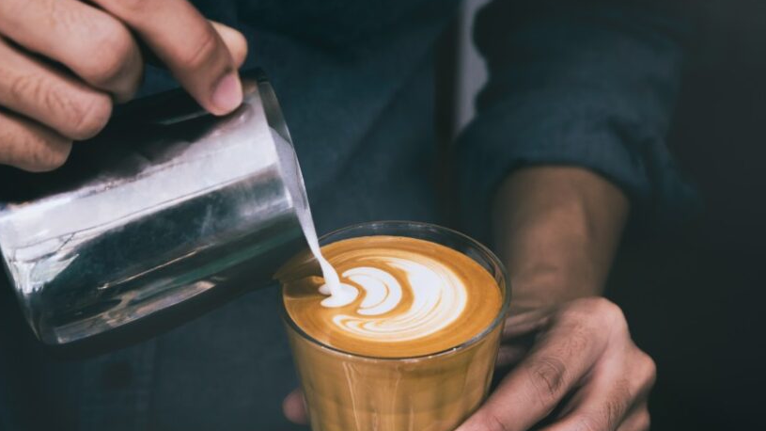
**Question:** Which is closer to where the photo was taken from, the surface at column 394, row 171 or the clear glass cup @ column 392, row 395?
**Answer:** the clear glass cup @ column 392, row 395

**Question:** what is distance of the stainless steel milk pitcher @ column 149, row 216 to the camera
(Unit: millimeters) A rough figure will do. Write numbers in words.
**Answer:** three hundred fifteen millimetres

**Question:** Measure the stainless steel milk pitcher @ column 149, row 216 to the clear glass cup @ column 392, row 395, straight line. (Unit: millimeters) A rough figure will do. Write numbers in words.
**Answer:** one hundred four millimetres

